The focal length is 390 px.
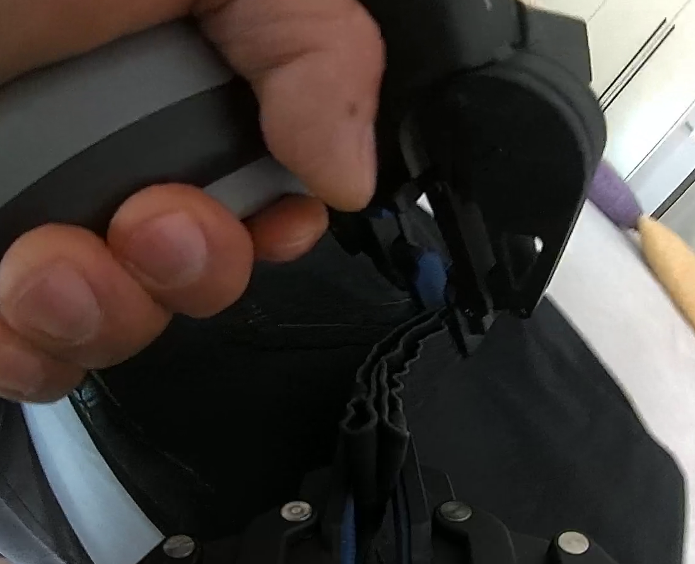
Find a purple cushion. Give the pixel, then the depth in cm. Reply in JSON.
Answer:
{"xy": [614, 193], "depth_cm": 86.1}

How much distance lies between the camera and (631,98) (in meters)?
1.943

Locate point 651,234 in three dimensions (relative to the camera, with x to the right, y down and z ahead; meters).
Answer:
(0.795, -0.156, 0.803)

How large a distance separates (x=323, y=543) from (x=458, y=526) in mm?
29

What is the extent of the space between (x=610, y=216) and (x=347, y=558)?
1.108 m

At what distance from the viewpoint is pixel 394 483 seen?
3.53 inches

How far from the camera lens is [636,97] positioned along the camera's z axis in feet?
6.287

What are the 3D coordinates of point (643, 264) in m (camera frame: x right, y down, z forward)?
(0.681, -0.064, 0.720)

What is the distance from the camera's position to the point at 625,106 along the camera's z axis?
2005 millimetres

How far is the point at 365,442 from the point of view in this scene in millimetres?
87

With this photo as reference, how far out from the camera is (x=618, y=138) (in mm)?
2162

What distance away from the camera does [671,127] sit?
72.70 inches

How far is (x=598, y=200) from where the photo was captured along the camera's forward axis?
0.886m
